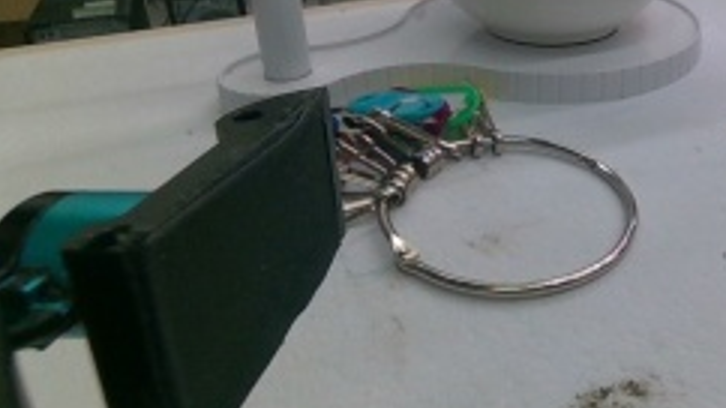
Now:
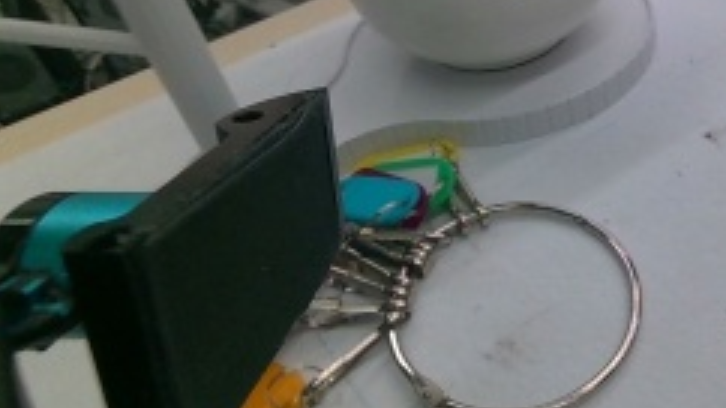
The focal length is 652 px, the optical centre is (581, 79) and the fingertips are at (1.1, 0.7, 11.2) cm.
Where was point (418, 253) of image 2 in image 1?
[428, 153]
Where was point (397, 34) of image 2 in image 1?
out of view
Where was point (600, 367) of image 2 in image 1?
[579, 268]
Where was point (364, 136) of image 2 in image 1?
[404, 66]
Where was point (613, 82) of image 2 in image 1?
[651, 69]
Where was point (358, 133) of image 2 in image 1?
[399, 63]
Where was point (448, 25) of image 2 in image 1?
out of view
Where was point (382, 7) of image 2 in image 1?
out of view
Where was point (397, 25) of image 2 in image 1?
out of view
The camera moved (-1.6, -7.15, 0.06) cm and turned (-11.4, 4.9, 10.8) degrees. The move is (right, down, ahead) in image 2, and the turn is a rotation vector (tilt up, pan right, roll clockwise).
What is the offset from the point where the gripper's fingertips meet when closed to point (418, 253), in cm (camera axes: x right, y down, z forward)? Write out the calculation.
In image 1: (428, 153)
Lens distortion: small
With the camera's turn undone = (428, 153) rotated by (11.4, -4.9, -10.8) degrees = (374, 57)
Shift in y = 57 − 253 = -196 px
Pixels from centre = 57 − 79 = -22 px
Depth = (focal length × move down − pixels from centre × move ahead) ÷ shift = (652 × (-7.15) − (-22) × 0.06) ÷ (-196) = (-4661.8 − (-1.32)) ÷ (-196) = -4660.48 ÷ (-196) = 23.8 cm
Right of the camera = (x − centre x) × depth ÷ focal length = (418 − 581) × 23.8 ÷ 652 = -6.0 cm
Down from the camera = (y − centre y) × depth ÷ focal length = (253 − 79) × 23.8 ÷ 652 = 6.4 cm
Offset = (right, down, depth) − fingertips = (-6.0, 6.4, 23.8) − (1.1, 0.7, 11.2) = (-7.1, 5.7, 12.6) cm
Would the fingertips close on that exact spot? no
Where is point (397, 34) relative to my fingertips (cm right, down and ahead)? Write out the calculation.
In image 1: out of view, so can't triangulate
Estimated depth ≈ 29.1 cm
Right of the camera = (x − centre x) × depth ÷ focal length = (397 − 581) × 29.1 ÷ 652 = -8.2 cm
Down from the camera = (y − centre y) × depth ÷ focal length = (34 − 79) × 29.1 ÷ 652 = -2.0 cm
Offset = (right, down, depth) − fingertips = (-8.2, -2.0, 29.1) − (1.1, 0.7, 11.2) = (-9.3, -2.7, 17.9) cm
Would the fingertips close on that exact spot? no
